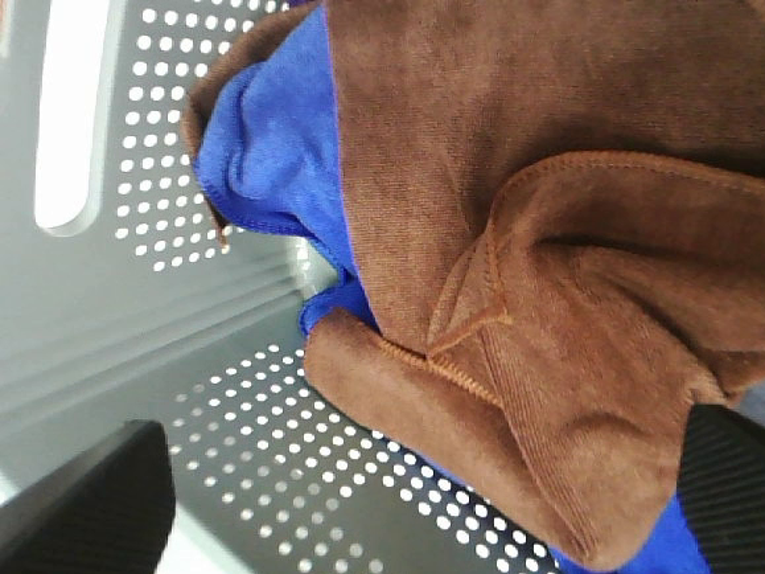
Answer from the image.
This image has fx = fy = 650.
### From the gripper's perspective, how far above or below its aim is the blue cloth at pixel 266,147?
I'd say 2.8cm up.

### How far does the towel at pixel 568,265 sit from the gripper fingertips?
12.8cm from the fingertips.

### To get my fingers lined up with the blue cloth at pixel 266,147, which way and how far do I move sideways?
About 6.5cm to the left.

